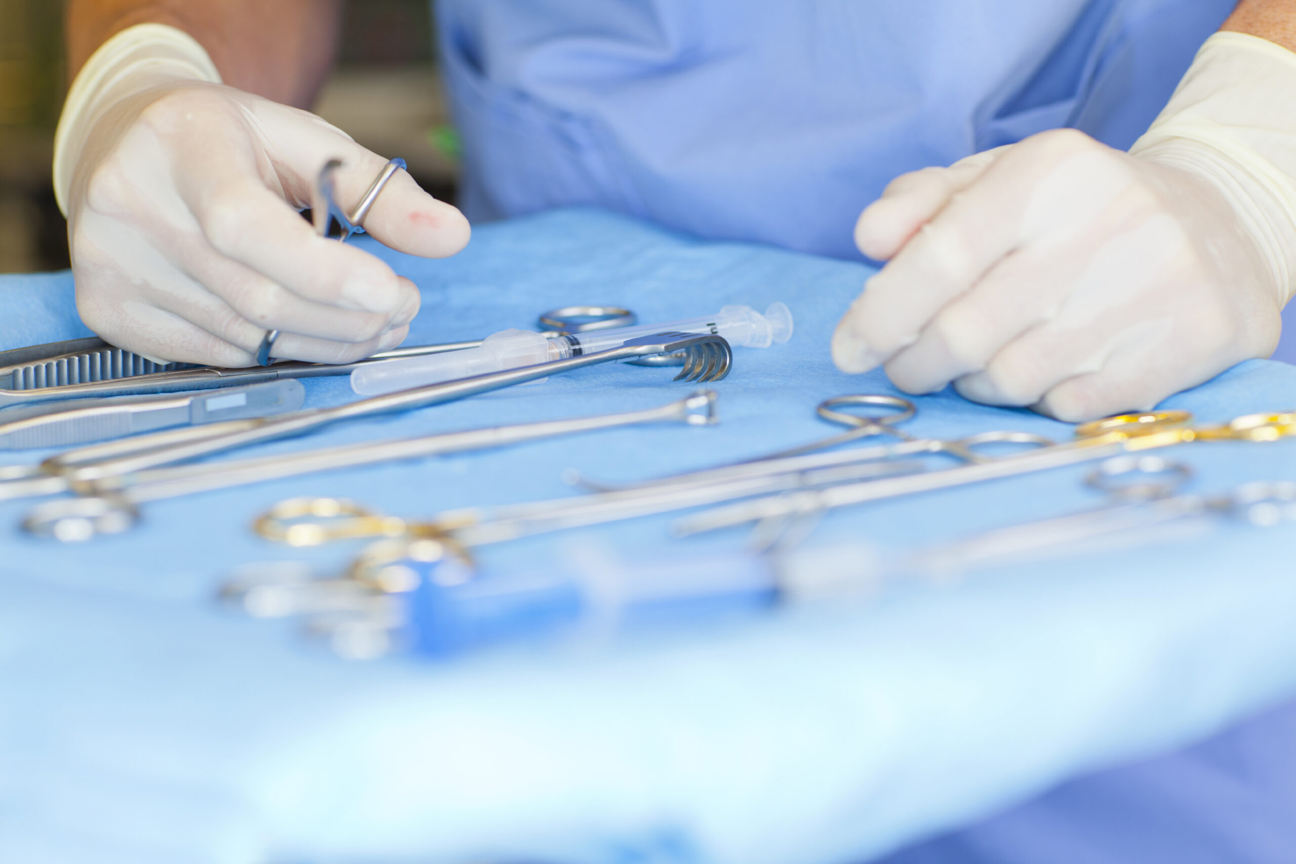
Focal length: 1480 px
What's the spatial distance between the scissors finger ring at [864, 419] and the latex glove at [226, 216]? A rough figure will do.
About 19 centimeters
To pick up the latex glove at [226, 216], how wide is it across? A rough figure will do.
About 9 centimeters
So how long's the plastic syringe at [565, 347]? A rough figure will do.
About 14 centimeters
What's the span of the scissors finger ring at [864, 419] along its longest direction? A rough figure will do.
About 3 centimeters
